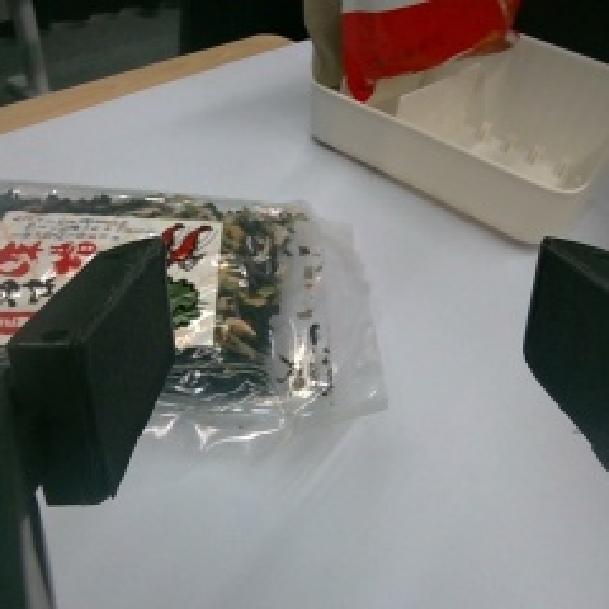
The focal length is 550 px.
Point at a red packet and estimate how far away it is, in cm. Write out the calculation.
Location: (404, 34)
Opposite edges: (343, 50), (485, 50)
Size in pixels = 485 - 343 = 142 px
Physical size: about 11.0 cm
Depth = focal length * physical size / size in pixels = 550 * 11.0 / 142 = 42.6 cm
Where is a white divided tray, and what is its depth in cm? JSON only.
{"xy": [498, 130], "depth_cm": 48.0}
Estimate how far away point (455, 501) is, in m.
0.239
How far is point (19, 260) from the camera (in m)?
0.276
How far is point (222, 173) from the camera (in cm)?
40.1
